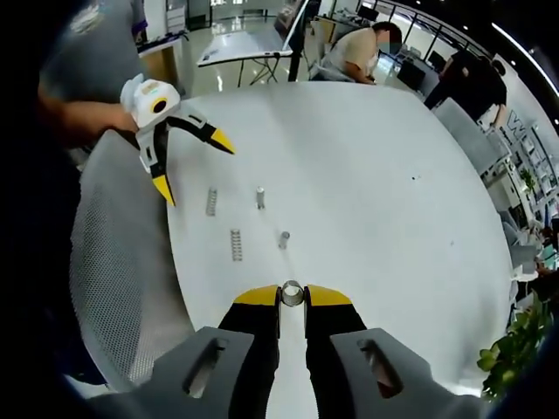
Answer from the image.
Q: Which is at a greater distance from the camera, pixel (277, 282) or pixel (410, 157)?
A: Pixel (410, 157)
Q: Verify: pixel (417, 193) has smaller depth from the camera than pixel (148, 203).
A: No
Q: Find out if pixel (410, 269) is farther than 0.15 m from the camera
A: Yes
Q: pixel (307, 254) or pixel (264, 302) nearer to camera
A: Pixel (264, 302)
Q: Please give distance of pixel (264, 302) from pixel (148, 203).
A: 0.337 m
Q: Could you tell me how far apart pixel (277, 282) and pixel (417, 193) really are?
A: 0.413 m
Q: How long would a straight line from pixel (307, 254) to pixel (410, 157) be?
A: 0.442 m
